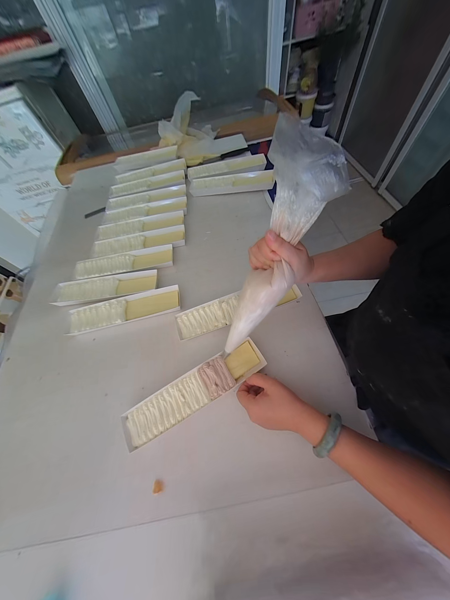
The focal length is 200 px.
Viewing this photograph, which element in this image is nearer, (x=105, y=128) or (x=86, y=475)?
(x=86, y=475)

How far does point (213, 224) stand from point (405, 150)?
7.104 feet

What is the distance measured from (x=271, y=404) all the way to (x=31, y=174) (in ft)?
5.426

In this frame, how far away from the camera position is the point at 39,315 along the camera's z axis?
1.835ft

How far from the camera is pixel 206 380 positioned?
39.6 centimetres

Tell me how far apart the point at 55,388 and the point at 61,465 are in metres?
0.159

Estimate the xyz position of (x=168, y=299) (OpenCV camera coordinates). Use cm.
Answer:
(-14.7, 0.0, 51.1)

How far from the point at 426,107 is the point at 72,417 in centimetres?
267.2

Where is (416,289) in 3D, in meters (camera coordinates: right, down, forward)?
(0.200, -0.011, 0.206)

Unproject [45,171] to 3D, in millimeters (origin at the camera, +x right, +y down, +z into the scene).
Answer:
(-1010, -722, 1109)

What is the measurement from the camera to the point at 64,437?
0.406 meters

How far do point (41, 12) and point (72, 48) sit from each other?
0.129 m

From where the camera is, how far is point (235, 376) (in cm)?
40.9

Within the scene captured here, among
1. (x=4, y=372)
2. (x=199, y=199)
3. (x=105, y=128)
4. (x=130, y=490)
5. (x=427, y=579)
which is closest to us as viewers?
(x=427, y=579)

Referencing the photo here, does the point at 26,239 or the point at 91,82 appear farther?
the point at 26,239

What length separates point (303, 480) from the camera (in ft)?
1.067

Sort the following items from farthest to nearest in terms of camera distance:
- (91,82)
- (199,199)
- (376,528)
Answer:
(91,82) > (199,199) > (376,528)

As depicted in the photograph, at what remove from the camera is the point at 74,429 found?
0.411 m

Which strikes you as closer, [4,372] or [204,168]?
[4,372]

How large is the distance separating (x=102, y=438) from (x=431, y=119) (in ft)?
8.552

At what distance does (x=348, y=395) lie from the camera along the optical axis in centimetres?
37.3

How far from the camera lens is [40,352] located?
0.499m

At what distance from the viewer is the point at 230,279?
547mm
